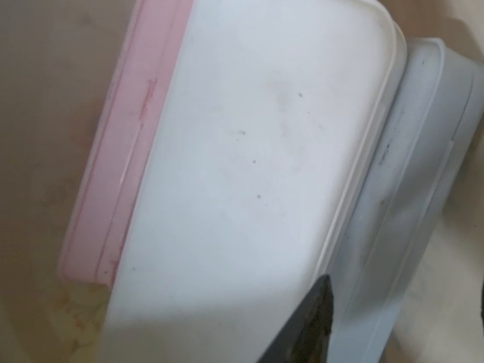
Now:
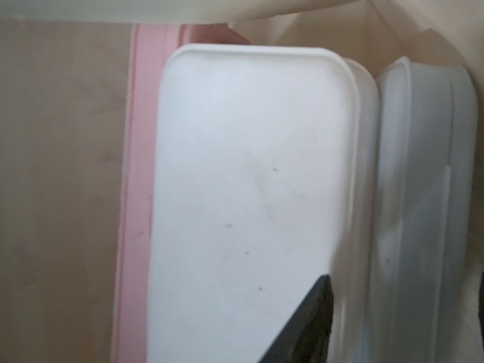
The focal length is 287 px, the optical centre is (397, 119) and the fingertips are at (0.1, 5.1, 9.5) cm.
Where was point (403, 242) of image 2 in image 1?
[399, 190]
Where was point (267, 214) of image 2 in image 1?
[282, 133]
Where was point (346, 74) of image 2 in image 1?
[390, 32]
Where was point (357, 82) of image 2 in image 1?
[396, 42]
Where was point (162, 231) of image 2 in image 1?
[172, 124]
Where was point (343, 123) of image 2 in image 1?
[375, 75]
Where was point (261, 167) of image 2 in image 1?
[288, 89]
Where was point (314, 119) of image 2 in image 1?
[350, 62]
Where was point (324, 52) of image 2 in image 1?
[377, 3]
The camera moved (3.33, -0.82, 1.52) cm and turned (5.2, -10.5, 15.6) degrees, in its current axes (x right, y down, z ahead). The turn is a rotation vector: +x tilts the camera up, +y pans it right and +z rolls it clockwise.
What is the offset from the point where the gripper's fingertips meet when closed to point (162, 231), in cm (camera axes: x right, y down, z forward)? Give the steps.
Same point in image 1: (172, 124)
Lens distortion: small
With the camera's turn undone = (172, 124) rotated by (-5.2, 10.5, -15.6) degrees = (256, 196)
Shift in x = 256 - 162 = 94 px
Pixels from centre = 256 - 397 = -141 px
Depth = (focal length * move right - pixels from centre * move ahead) / shift = (287 * 3.33 - (-141) * 1.52) / 94 = (955.71 - (-214.32)) / 94 = 1170.03 / 94 = 12.4 cm
Right of the camera ~ -10.2 cm
Down from the camera ~ 4.5 cm
Offset = (right, down, depth) - fingertips = (-10.2, 4.5, 12.4) - (0.1, 5.1, 9.5) = (-10.3, -0.6, 2.9) cm
If I closed now, would that point be between the fingertips? no
